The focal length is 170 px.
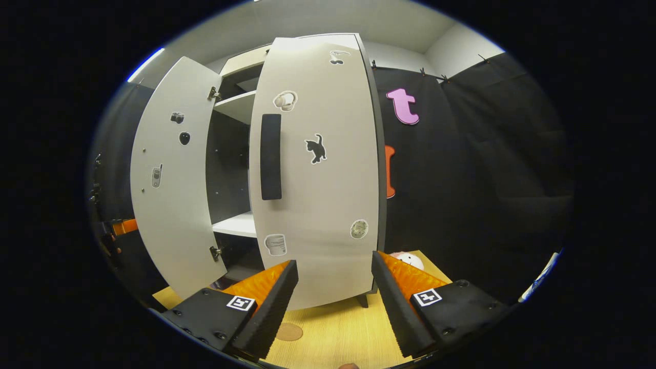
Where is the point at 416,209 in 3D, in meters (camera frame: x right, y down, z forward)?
(0.492, 0.133, 0.815)

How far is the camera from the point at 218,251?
38.7cm

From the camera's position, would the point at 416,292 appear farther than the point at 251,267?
No

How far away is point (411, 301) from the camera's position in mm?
63

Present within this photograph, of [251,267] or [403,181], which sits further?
[403,181]

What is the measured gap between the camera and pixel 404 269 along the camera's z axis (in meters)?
0.102

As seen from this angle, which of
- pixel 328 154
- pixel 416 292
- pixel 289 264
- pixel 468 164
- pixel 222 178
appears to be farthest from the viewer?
pixel 468 164

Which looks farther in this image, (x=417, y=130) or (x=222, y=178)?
(x=417, y=130)

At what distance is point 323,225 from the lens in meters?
0.317

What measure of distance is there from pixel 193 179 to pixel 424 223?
105.7cm

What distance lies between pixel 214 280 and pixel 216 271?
3.7 centimetres

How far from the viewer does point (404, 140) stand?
812 mm

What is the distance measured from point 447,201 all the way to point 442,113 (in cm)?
64.2

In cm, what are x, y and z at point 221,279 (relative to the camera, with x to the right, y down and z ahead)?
(-38.8, 37.0, 40.7)

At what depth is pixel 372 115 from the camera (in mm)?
329

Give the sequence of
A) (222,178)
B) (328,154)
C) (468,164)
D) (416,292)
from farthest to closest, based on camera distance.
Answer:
(468,164) > (222,178) > (328,154) > (416,292)

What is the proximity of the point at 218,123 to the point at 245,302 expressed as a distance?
59.1 centimetres

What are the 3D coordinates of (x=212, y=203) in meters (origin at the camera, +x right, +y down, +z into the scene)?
(-0.360, 0.054, 0.415)

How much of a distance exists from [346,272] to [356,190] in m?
0.221

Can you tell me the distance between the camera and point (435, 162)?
30.99 inches

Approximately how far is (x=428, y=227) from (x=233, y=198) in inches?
39.17

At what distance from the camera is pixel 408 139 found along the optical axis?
809 millimetres

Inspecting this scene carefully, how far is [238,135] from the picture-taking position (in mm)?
562
